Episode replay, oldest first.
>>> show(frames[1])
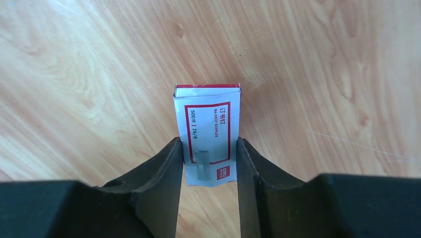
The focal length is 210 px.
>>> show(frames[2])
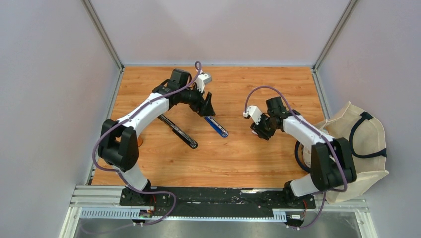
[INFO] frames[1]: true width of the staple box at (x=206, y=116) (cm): 3.6
